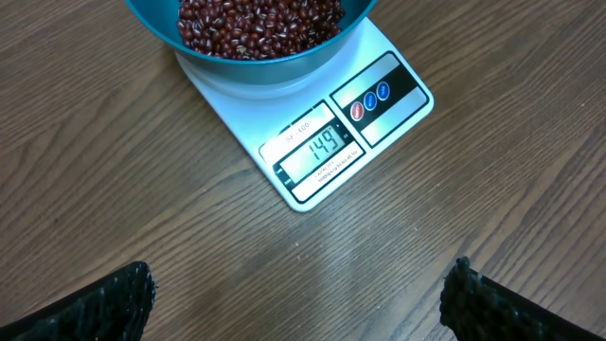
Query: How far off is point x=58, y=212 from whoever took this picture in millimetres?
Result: 248 mm
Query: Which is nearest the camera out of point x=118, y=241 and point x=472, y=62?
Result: point x=118, y=241
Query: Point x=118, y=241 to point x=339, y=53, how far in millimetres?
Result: 235 mm
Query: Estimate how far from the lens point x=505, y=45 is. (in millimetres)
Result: 287 mm
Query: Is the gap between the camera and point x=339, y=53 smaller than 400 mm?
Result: yes
